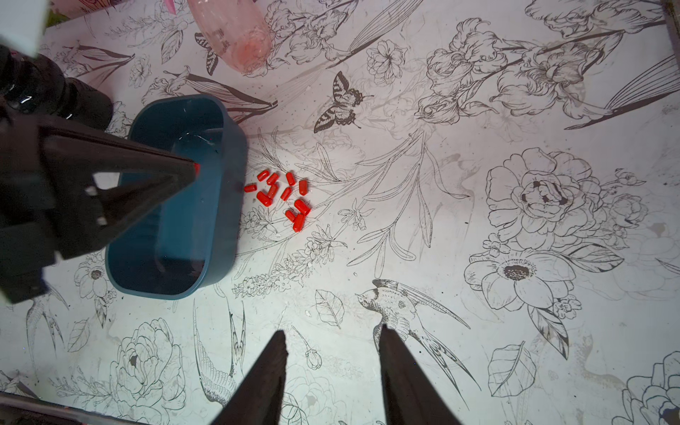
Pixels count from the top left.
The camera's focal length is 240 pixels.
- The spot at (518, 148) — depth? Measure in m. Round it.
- 0.27 meters, roughly.
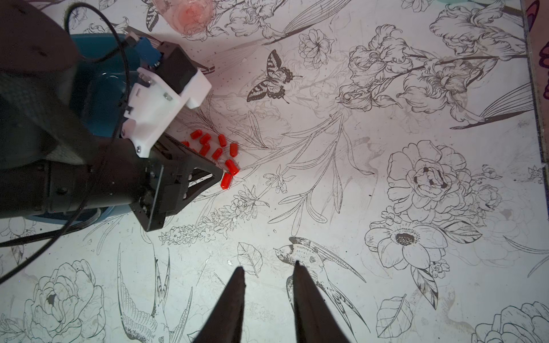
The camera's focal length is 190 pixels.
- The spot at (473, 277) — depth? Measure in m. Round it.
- 0.24 meters, roughly.
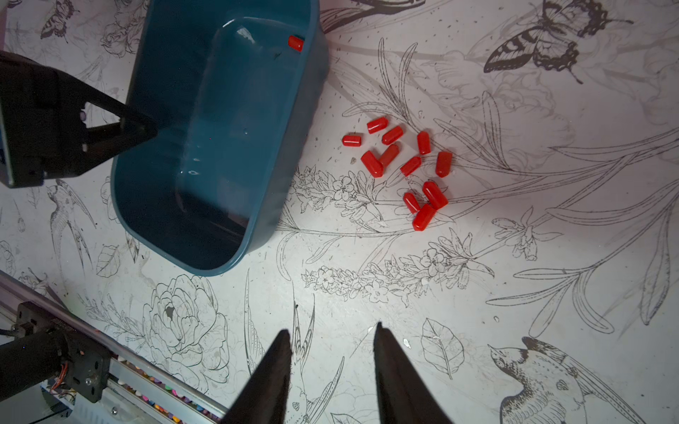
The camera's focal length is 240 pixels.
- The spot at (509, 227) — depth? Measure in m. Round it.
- 0.19 meters, roughly.
